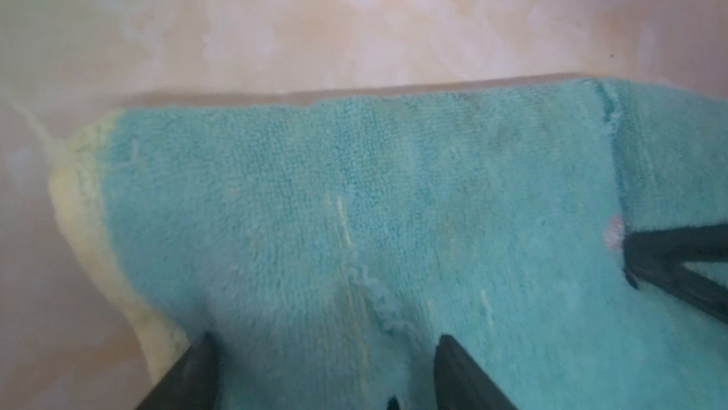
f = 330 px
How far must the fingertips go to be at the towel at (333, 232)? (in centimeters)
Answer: 3.3cm in a straight line.
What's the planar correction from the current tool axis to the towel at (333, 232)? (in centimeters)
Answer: It's 0.4cm right and 2.7cm up.
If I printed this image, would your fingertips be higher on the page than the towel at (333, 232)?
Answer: No.
